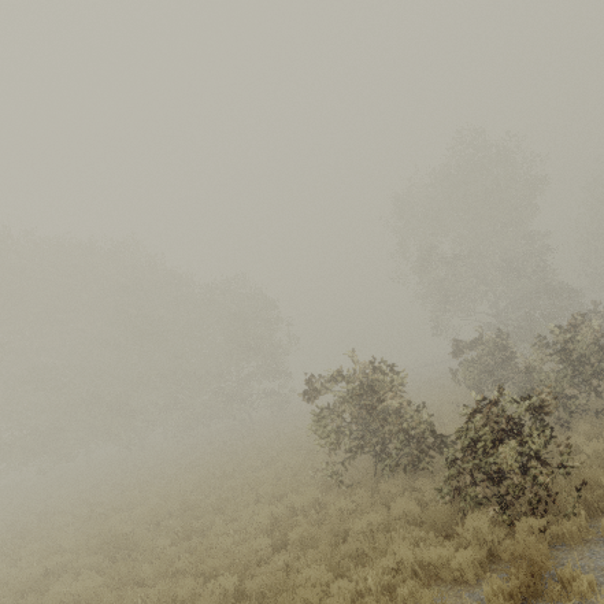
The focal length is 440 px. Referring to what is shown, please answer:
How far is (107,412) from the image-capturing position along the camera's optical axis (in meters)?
28.4

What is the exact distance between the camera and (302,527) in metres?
8.88

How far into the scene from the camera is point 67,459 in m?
29.2

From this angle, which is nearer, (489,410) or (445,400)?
(489,410)

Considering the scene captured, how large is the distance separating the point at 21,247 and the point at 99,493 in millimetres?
20517

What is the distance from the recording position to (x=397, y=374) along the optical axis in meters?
12.3

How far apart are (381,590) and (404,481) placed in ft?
14.5

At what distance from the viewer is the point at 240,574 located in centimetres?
791

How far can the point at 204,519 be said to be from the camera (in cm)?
1195

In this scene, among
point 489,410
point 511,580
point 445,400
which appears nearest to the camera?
point 511,580

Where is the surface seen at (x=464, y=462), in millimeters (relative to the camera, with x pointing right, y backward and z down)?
(3084, -7947, 3046)

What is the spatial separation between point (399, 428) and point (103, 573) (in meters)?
7.93

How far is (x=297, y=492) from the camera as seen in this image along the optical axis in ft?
42.1

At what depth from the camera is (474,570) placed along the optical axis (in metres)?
6.46

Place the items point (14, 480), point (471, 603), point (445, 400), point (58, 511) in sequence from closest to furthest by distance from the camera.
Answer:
point (471, 603), point (58, 511), point (445, 400), point (14, 480)

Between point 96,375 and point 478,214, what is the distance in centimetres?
2954

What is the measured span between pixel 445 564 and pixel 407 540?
957 millimetres

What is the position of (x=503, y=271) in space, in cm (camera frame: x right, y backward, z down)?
(1397, -2988, -196)

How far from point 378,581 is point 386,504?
3558mm

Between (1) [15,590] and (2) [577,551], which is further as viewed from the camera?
(1) [15,590]

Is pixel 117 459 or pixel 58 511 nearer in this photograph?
pixel 58 511

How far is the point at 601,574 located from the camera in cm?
560

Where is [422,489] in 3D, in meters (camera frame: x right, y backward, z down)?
(2.97, -10.35, 4.64)
